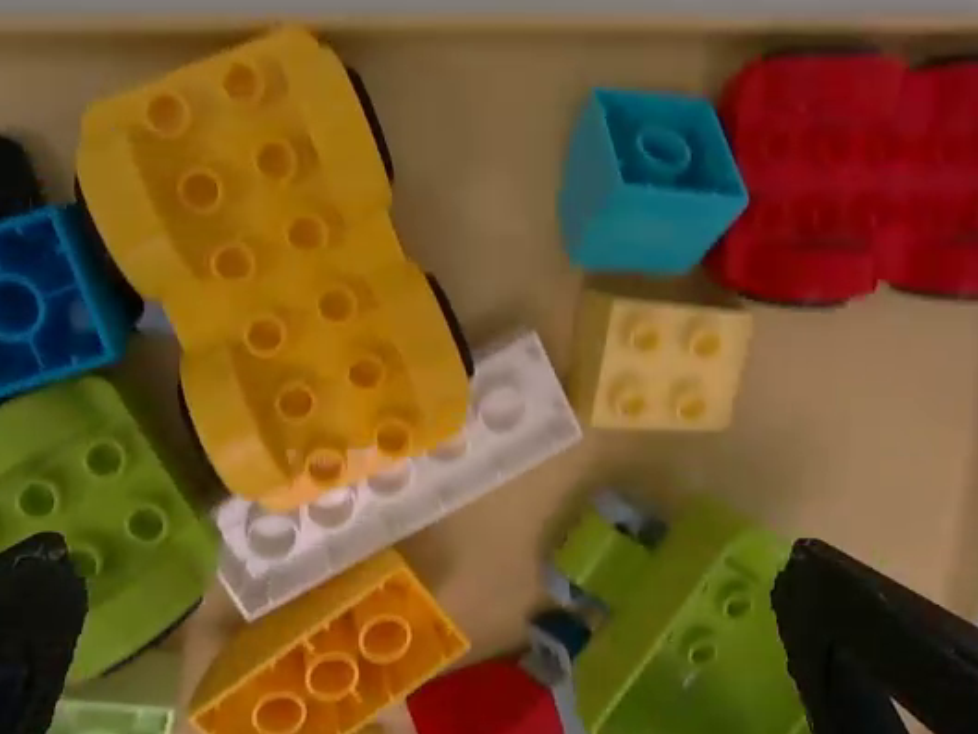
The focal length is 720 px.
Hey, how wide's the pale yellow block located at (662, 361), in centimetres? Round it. 4
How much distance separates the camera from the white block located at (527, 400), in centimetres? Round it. 18
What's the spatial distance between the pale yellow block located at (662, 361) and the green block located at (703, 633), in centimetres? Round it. 8
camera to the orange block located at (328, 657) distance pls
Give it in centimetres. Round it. 18
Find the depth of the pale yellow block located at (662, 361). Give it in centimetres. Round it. 18
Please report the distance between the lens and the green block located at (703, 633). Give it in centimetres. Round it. 20
